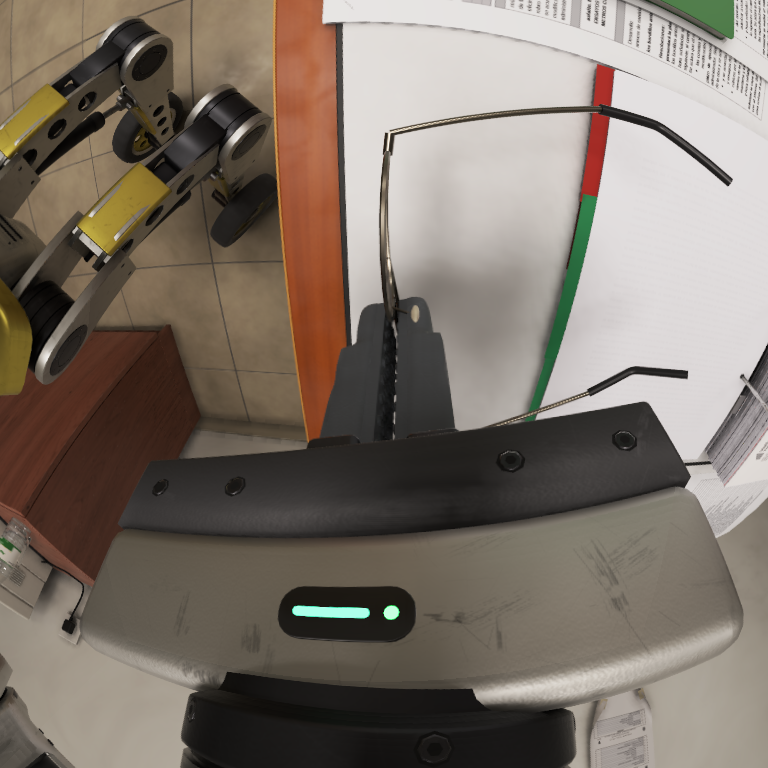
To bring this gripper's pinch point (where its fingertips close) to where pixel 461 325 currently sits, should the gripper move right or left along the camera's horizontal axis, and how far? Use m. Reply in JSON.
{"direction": "right", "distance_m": 0.046}

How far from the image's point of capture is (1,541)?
0.489 metres

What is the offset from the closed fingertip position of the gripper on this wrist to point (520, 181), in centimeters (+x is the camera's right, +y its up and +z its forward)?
(7.1, 8.8, 3.1)

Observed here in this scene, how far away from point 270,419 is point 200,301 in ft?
1.722

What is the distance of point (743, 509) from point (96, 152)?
1756mm

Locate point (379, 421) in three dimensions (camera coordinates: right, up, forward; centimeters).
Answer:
(-0.1, -0.9, 9.6)

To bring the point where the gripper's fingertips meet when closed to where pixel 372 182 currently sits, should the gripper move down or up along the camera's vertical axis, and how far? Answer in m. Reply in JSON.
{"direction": "up", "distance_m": 0.087}

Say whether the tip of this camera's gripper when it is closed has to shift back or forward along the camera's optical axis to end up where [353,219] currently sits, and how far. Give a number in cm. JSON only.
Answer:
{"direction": "forward", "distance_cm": 5.4}

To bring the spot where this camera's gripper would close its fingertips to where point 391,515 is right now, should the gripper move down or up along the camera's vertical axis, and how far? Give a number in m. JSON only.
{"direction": "down", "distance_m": 0.045}

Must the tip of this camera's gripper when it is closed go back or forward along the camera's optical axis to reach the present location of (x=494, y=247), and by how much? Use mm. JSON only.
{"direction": "forward", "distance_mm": 58}

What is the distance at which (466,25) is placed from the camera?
0.128 meters

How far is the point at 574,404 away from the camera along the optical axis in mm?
270

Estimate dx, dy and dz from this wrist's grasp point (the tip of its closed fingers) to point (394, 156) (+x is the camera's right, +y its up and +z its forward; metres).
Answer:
(0.000, 0.098, 0.030)

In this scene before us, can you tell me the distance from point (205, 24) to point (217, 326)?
0.924 metres

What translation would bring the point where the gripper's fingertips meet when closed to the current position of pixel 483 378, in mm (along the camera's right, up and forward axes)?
(67, -21, 120)

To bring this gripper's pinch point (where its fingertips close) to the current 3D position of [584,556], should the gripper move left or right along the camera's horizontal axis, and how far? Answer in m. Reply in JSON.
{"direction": "right", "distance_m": 0.021}

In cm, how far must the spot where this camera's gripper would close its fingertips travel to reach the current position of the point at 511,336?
12.6

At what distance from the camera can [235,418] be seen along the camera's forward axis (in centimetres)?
141.1

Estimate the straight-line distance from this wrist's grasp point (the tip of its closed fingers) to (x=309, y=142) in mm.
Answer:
122

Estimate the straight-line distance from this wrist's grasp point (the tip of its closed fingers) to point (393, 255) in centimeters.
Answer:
8.5
